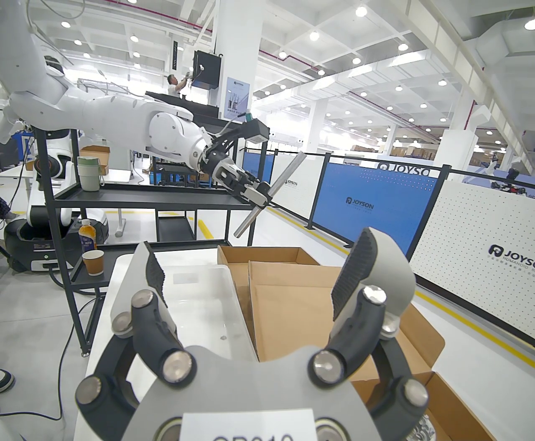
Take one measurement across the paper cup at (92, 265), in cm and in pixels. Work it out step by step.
Real span ≈ 10.9 cm
Edges: (92, 250), (92, 275)
Span in pixels = 275 − 250 = 25 px
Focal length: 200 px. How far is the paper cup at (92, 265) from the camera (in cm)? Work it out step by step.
Depth = focal length × real span ÷ span in pixels = 200 × 10.9 ÷ 25 = 87.2 cm
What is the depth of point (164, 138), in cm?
40.9
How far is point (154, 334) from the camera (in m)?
0.07
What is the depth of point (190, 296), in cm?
47.1
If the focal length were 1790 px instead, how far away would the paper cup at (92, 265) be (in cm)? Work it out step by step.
Depth = focal length × real span ÷ span in pixels = 1790 × 10.9 ÷ 25 = 780.4 cm
